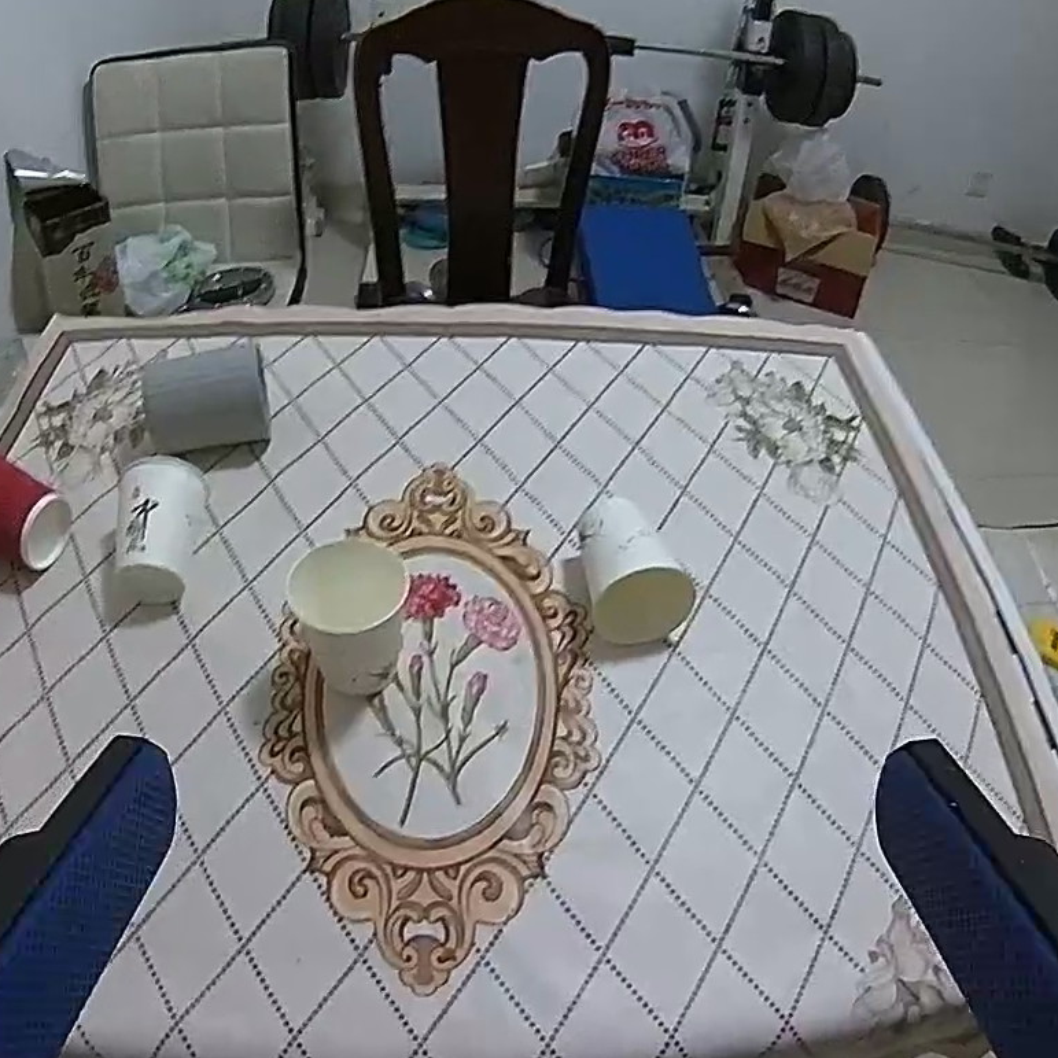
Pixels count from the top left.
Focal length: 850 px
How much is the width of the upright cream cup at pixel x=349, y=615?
~6.7 cm

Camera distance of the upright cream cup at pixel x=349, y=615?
~49.0 cm

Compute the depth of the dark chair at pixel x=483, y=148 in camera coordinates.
~133.1 cm

